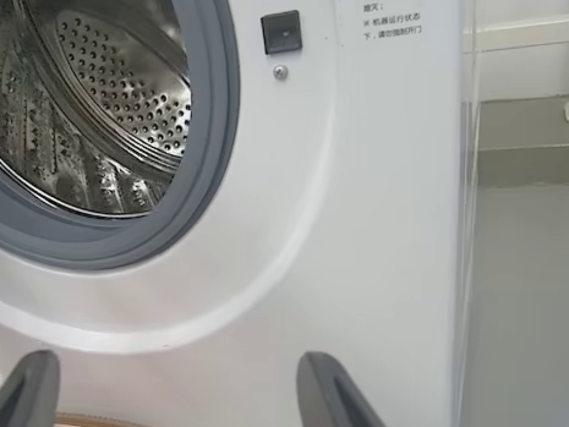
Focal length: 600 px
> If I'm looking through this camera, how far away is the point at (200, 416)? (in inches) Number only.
18.9
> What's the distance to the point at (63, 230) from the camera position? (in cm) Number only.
46.4
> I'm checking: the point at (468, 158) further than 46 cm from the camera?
no
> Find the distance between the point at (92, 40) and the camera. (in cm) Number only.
63.2
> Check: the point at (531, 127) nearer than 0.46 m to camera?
no
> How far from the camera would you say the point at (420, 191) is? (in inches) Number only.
13.5
